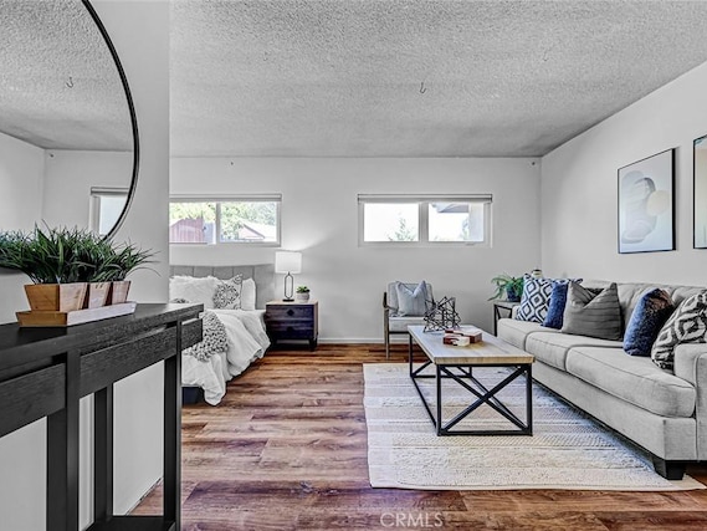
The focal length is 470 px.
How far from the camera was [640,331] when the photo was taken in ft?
9.37

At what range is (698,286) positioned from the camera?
3305 mm

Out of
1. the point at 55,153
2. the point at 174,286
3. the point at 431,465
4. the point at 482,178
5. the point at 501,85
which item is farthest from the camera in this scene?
the point at 482,178

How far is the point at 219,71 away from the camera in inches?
133

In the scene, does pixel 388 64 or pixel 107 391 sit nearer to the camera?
pixel 107 391

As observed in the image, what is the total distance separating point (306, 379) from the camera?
4207mm

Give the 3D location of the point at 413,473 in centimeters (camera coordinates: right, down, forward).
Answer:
(29, 101, 229)

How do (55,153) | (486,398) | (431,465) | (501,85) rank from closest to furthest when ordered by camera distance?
(55,153)
(431,465)
(486,398)
(501,85)

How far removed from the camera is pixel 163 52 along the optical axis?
219cm

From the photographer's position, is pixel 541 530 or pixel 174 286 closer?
pixel 541 530

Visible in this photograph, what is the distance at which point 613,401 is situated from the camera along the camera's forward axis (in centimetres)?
261

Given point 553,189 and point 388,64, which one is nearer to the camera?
point 388,64

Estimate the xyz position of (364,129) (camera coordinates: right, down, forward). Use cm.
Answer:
(12, -141, 490)

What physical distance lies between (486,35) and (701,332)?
2038mm

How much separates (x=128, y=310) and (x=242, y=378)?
3068 mm

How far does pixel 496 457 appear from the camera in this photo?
8.16ft

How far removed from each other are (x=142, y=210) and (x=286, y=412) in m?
1.82

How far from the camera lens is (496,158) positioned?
616 cm

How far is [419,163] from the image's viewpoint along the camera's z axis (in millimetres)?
6159

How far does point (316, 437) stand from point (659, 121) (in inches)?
140

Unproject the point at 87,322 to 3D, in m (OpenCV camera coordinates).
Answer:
(-0.63, 0.14, 1.12)

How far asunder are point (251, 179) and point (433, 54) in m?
3.56

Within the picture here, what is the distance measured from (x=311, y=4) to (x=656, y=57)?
235 cm
